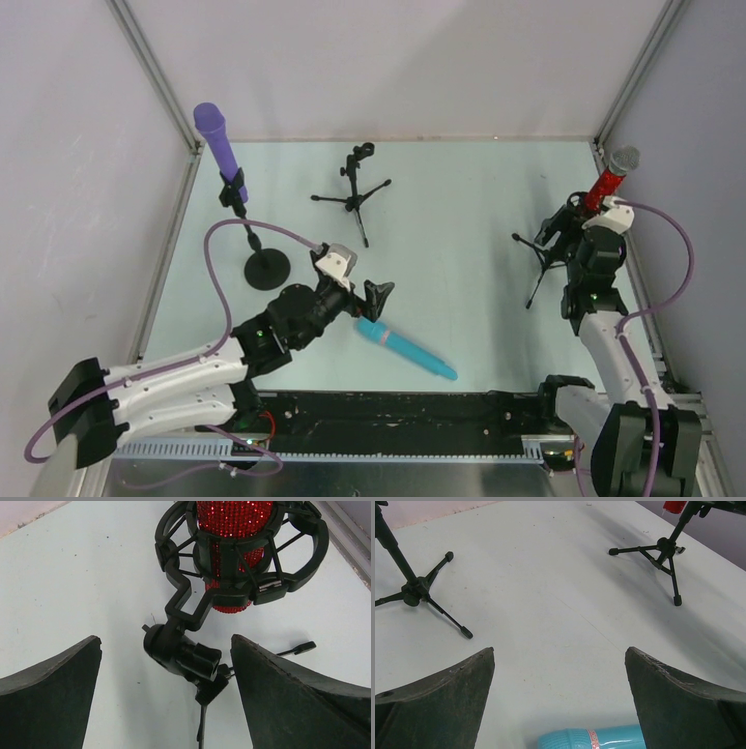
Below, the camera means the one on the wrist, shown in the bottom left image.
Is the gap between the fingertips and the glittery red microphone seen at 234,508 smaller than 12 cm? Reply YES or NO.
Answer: YES
